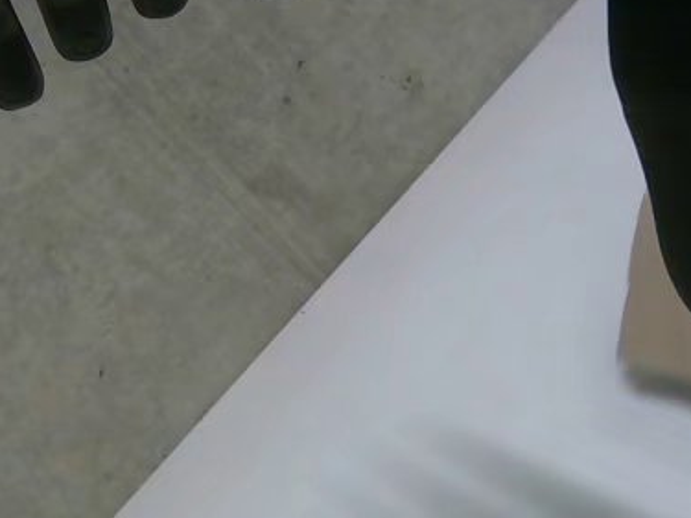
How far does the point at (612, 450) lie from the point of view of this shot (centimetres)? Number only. 28.7
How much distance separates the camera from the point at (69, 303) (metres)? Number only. 0.634
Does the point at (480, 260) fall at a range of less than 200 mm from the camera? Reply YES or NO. NO
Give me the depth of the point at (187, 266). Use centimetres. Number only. 67.5
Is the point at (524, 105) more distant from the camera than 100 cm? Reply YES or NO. NO
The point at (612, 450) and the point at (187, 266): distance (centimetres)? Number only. 46.8
